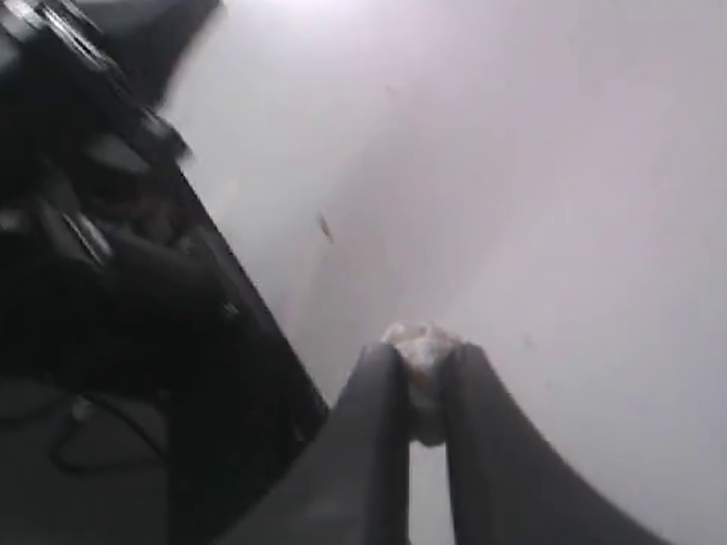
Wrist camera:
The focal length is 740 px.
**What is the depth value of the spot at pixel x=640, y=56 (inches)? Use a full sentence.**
Relative to the camera, the spot at pixel x=640, y=56 sits at a depth of 15.7 in.

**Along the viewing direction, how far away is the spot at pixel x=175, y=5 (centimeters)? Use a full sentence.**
Seen from the camera, the spot at pixel x=175, y=5 lies at a depth of 38.5 cm.

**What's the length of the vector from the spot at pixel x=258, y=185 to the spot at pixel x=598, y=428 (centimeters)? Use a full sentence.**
Going straight from the spot at pixel x=258, y=185 to the spot at pixel x=598, y=428 covers 30.5 cm.

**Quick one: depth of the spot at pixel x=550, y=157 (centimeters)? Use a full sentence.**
The camera is separated from the spot at pixel x=550, y=157 by 41.8 cm.

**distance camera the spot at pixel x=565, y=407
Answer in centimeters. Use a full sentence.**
The range from the camera to the spot at pixel x=565, y=407 is 37.5 cm.

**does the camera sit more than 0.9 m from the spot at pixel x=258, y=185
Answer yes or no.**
No

